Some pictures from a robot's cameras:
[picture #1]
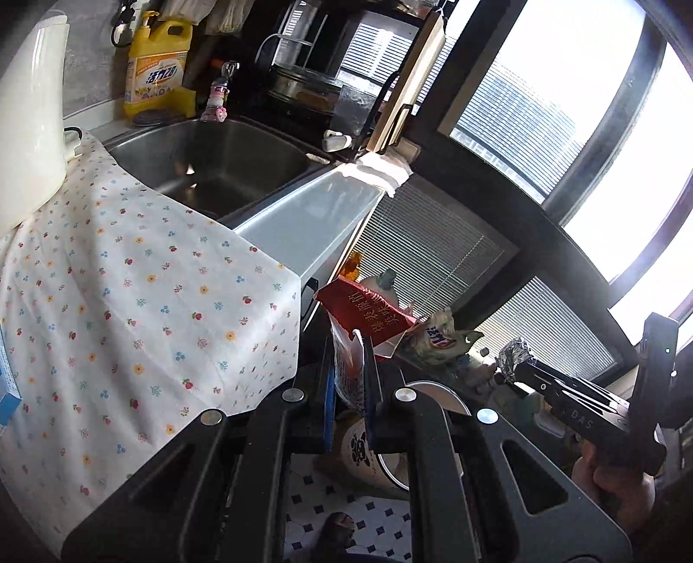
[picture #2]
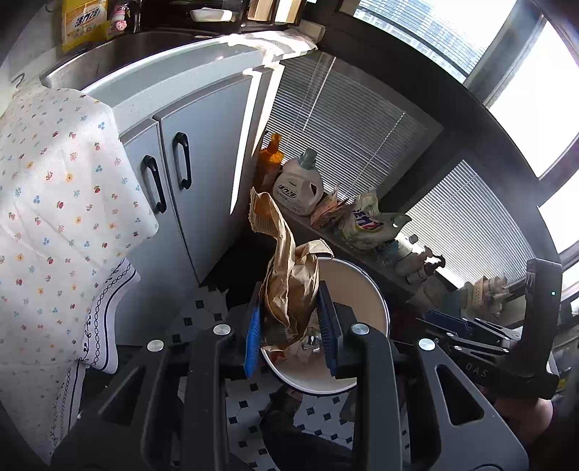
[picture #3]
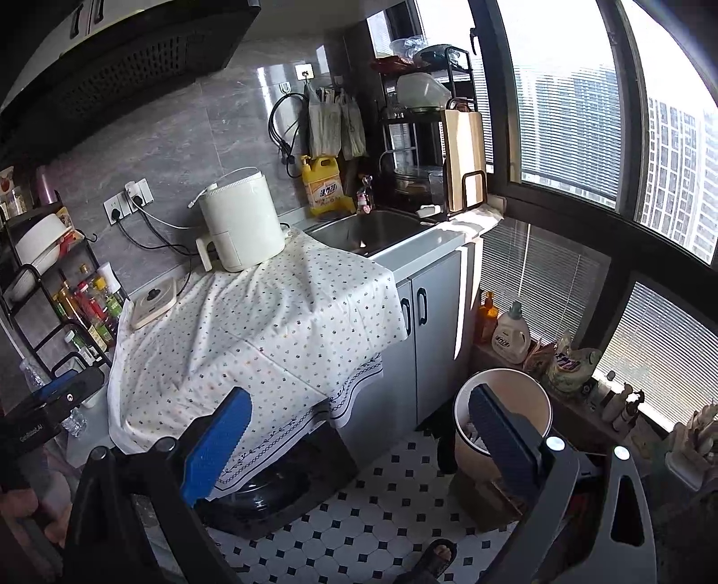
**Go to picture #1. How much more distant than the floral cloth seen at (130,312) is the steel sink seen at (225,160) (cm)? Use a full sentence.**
Compared with the floral cloth seen at (130,312), the steel sink seen at (225,160) is farther from the lens by 34.5 centimeters.

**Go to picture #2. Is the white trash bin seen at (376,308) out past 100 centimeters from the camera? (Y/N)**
N.

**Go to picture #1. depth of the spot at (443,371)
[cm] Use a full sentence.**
The spot at (443,371) sits 89.8 centimeters from the camera.

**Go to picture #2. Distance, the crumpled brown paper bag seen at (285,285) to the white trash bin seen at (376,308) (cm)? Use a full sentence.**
The Euclidean distance from the crumpled brown paper bag seen at (285,285) to the white trash bin seen at (376,308) measures 37.7 centimeters.

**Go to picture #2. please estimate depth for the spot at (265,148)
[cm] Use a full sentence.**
The camera is separated from the spot at (265,148) by 68.8 centimeters.

